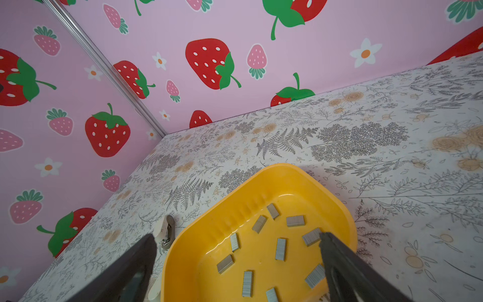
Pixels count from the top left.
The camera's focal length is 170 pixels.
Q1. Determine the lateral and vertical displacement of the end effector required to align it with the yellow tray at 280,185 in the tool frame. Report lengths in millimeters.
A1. 78 millimeters to the right, then 105 millimeters down

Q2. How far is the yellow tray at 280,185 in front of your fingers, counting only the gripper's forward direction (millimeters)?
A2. 178 millimeters

